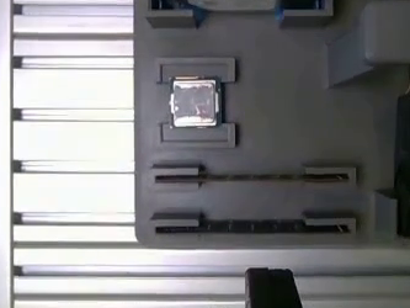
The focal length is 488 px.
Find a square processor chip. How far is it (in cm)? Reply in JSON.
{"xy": [195, 102], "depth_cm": 34.6}
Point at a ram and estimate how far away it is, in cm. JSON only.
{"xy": [254, 225], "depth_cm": 35.6}
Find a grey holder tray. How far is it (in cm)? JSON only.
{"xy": [273, 96], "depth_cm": 35.7}
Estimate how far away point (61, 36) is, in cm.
36.4
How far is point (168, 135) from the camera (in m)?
0.350
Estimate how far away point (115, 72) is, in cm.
36.4
